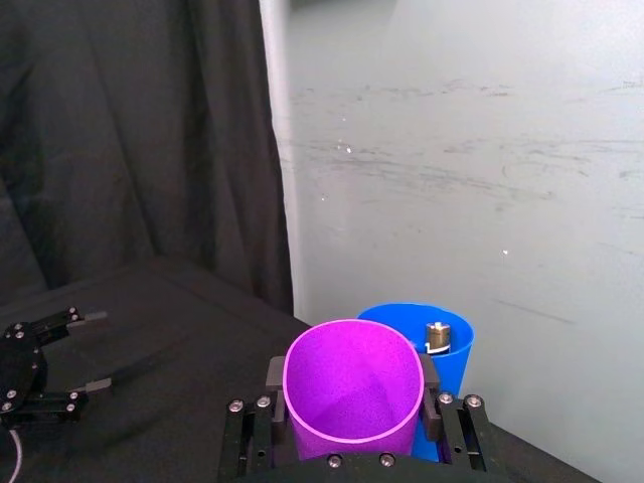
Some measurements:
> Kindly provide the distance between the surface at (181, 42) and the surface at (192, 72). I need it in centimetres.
Around 5.5cm
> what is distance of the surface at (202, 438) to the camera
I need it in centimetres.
Around 38.6cm
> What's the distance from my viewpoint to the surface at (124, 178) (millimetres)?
Around 759mm
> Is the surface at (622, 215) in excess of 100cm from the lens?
No
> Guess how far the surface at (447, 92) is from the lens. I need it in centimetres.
Around 60.9cm
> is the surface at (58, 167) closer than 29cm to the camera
No
